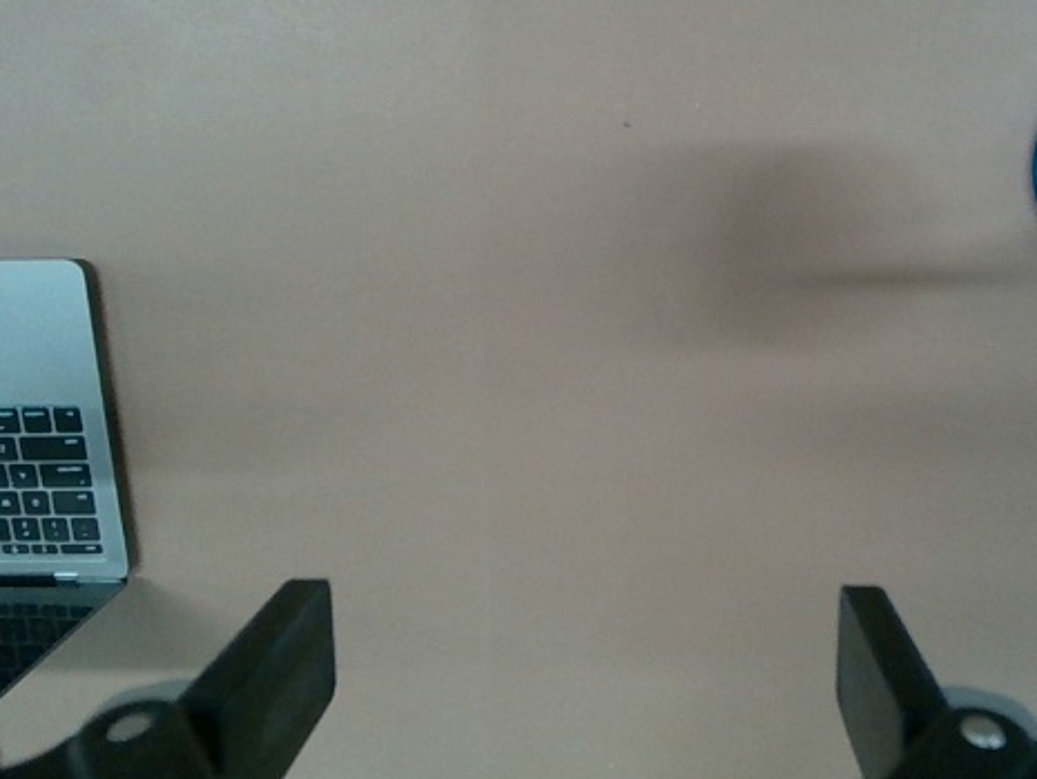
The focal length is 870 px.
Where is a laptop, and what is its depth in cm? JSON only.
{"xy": [32, 552], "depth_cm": 55.1}
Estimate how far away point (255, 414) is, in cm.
54.0
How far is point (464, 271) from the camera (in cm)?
52.2
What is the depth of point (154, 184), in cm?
51.0
